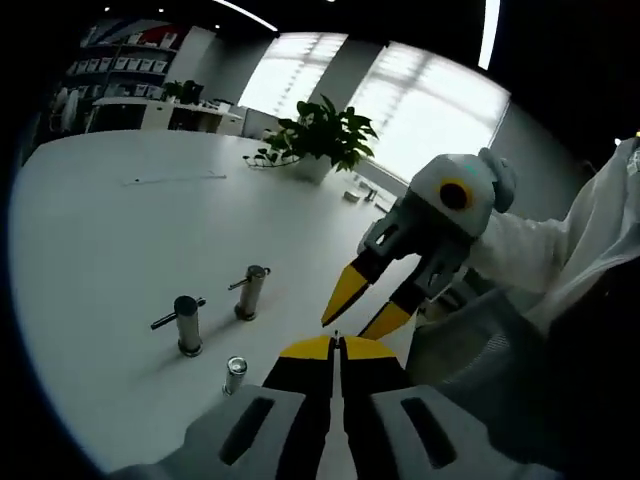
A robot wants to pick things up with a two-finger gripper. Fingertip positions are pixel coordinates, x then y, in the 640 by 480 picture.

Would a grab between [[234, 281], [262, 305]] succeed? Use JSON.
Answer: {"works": true}

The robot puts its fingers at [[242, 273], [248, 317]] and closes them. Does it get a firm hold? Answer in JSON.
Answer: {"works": true}

